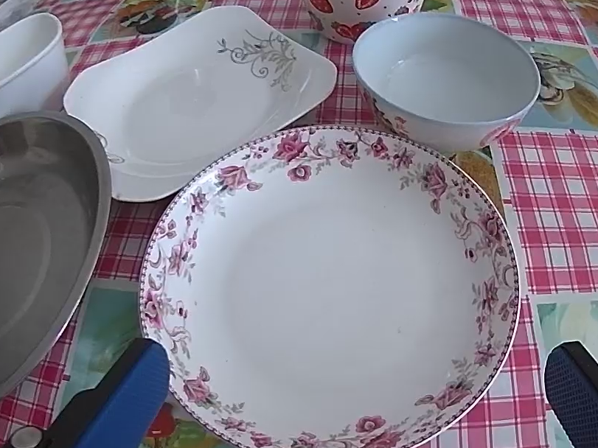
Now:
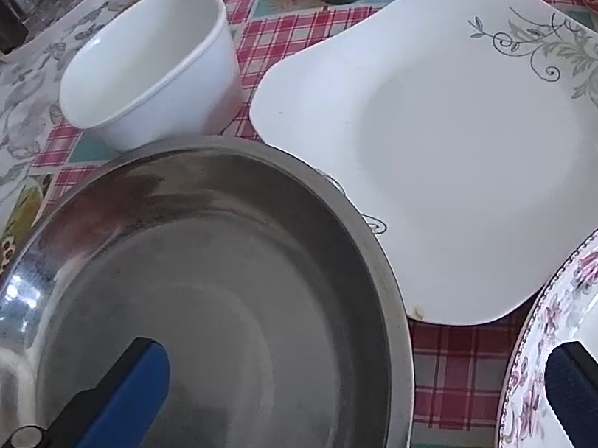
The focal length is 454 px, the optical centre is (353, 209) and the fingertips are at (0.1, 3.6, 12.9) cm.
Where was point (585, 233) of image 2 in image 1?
[225, 153]
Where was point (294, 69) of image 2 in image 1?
[97, 72]
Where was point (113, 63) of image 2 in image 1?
out of view
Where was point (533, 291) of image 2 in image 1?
[185, 184]
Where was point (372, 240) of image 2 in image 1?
[105, 161]
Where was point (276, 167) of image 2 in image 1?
[69, 127]
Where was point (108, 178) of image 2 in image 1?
out of view
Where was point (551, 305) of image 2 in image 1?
[197, 194]
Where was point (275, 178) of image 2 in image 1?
[69, 135]
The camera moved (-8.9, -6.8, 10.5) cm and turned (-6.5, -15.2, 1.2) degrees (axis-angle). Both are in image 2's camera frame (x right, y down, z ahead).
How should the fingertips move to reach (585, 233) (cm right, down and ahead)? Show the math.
Same point in image 1: (225, 153)
Lens distortion: too large to triangulate
Depth ≈ 14.8 cm
Right of the camera ≈ 8.4 cm
Down from the camera ≈ 0.9 cm
Offset = (right, down, depth) - fingertips = (8.4, 0.9, 14.8) - (0.1, 3.6, 12.9) = (8.3, -2.7, 1.9) cm
Between the fingers? no
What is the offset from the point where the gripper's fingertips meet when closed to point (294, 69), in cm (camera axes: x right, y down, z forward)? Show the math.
Same point in image 1: (97, 72)
Lens distortion: too large to triangulate
Depth ≈ 22.7 cm
Right of the camera ≈ -3.0 cm
Down from the camera ≈ -7.3 cm
Offset = (right, down, depth) - fingertips = (-3.0, -7.3, 22.7) - (0.1, 3.6, 12.9) = (-3.1, -10.9, 9.8) cm
Between the fingers? no
